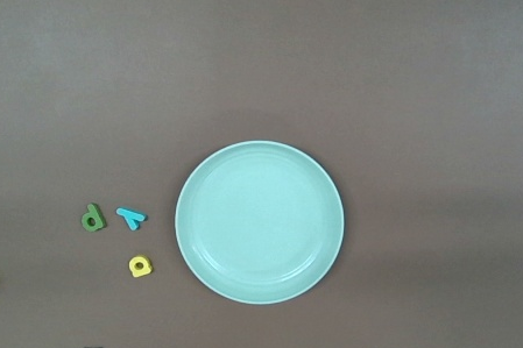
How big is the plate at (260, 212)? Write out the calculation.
Physical size ~ 19.8 cm
Edge pixels: (175, 222), (343, 222)
Apparent size = 343 - 175 = 168 px
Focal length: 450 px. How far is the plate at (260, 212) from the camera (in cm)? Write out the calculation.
Distance from the camera = focal length * physical size / apparent size = 450 * 19.8 / 168 = 53.0 cm
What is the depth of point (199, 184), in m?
0.54
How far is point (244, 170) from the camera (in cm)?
53.8
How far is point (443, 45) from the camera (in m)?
0.51
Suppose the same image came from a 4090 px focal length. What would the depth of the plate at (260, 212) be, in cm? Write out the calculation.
Distance from the camera = focal length * physical size / apparent size = 4090 * 19.8 / 168 = 482.0 cm
